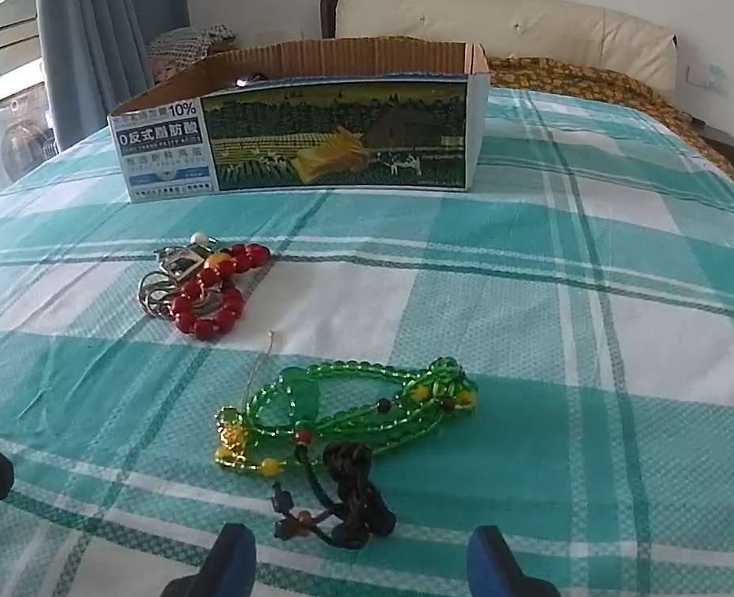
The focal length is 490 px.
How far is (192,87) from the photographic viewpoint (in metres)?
0.476

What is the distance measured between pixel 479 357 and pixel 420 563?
0.095 meters

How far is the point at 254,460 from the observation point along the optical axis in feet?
0.496

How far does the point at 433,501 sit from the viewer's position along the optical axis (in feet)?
0.465

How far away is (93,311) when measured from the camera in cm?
24.4

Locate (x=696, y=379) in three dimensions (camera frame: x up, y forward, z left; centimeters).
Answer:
(-2.8, 18.2, -14.8)

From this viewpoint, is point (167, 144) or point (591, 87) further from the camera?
point (591, 87)

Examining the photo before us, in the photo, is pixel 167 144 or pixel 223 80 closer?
pixel 167 144

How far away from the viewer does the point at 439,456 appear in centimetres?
15.6

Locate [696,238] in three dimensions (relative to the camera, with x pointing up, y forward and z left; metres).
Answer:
(0.057, 0.297, -0.236)

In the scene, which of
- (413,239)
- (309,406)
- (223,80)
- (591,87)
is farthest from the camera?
(591,87)

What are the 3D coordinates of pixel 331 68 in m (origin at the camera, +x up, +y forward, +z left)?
(0.248, 0.481, 0.036)

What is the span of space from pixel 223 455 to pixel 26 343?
16.1cm

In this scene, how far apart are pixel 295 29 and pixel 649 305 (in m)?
2.630

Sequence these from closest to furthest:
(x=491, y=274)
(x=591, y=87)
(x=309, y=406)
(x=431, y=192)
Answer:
1. (x=309, y=406)
2. (x=491, y=274)
3. (x=431, y=192)
4. (x=591, y=87)

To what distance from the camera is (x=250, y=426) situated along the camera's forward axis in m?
0.160

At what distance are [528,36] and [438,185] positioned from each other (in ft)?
7.056

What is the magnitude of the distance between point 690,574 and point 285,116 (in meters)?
0.339

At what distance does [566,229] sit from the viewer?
0.969 ft

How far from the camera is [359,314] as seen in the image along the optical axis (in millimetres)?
226

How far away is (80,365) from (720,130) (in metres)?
3.013

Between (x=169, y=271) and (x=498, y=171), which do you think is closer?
(x=169, y=271)

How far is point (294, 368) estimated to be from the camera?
18.9 centimetres
